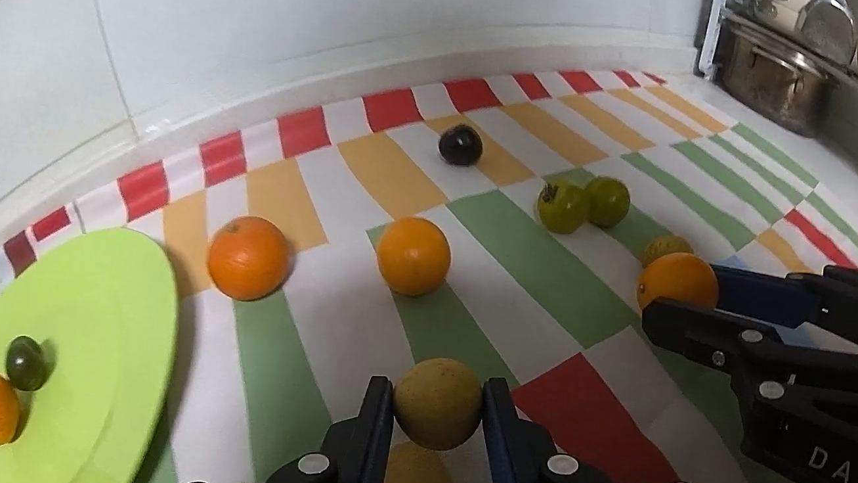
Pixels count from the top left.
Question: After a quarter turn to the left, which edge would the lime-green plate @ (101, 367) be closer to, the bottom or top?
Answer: bottom

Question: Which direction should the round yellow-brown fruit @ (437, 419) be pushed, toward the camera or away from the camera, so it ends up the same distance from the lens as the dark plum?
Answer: away from the camera

